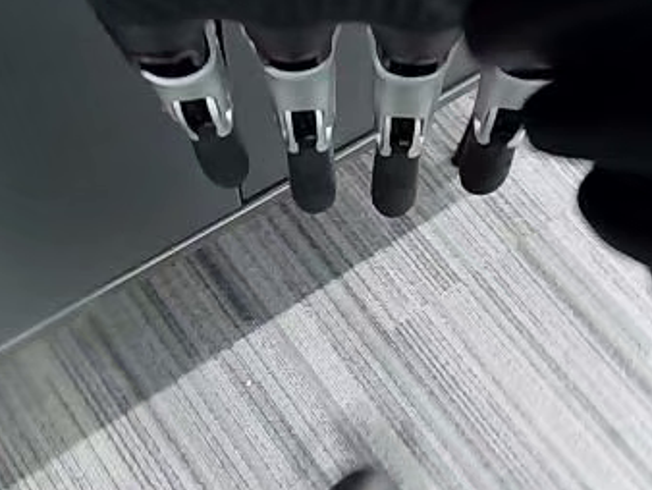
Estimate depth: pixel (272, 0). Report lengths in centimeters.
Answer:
7.5 cm
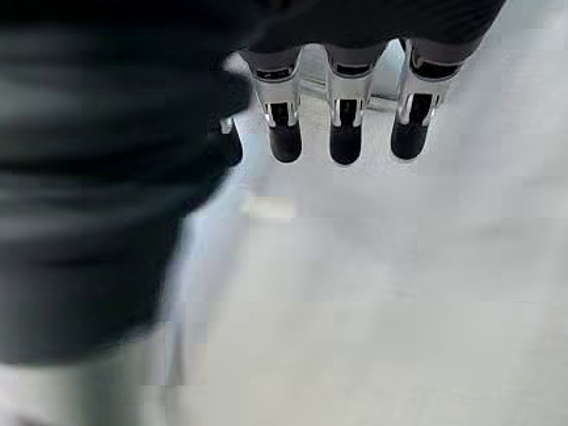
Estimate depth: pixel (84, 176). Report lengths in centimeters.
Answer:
7.2 cm
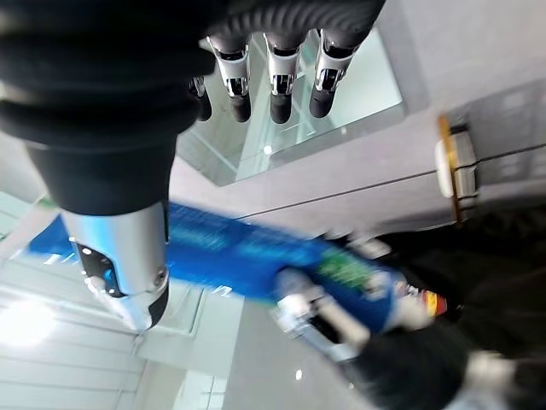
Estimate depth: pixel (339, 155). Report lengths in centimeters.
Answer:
68.0 cm
